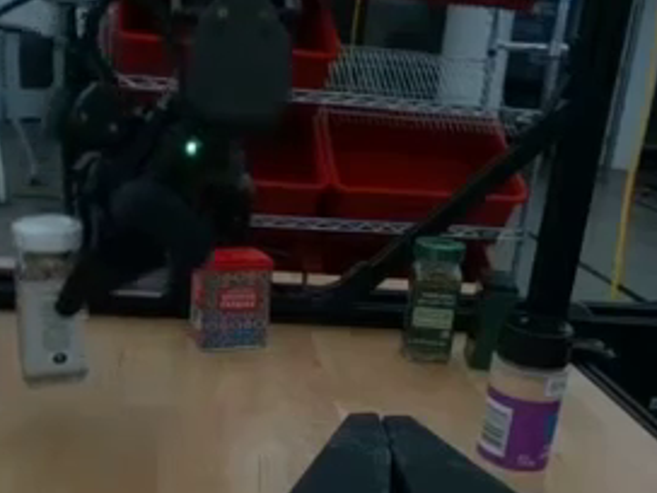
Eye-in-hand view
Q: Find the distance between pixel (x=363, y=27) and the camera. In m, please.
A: Around 2.329 metres
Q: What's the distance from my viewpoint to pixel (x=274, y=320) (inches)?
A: Around 30.1 inches
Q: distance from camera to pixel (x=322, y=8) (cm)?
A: Around 211.6 centimetres
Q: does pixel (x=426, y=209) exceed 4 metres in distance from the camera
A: No
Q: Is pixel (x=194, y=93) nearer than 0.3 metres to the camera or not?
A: No
